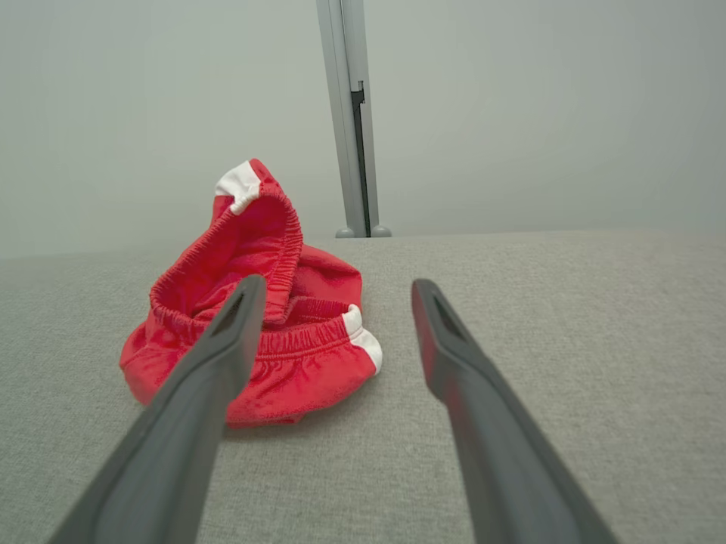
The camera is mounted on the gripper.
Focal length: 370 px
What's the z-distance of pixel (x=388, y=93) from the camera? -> 0.581 m.
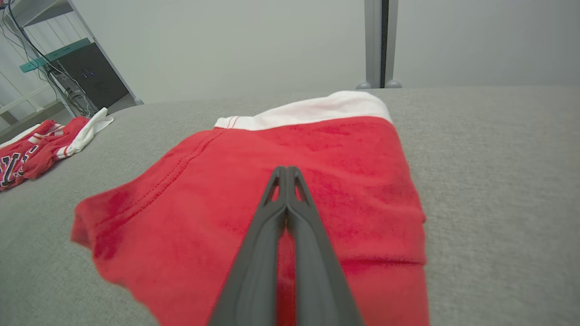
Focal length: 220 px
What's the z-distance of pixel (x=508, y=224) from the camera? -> 0.123 m.
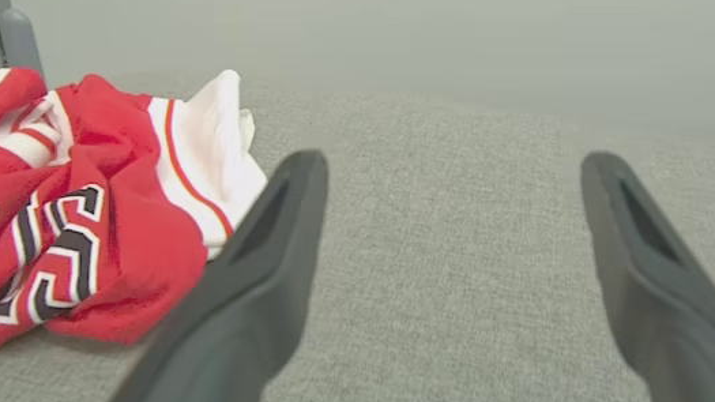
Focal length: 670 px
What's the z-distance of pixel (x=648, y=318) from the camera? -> 0.074 m.
